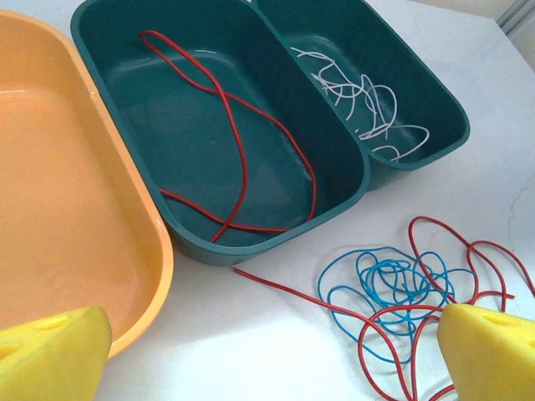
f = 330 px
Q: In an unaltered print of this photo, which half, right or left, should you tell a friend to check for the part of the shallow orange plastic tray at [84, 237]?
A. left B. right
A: A
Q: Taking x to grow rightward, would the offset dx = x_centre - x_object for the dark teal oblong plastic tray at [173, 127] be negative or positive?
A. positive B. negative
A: A
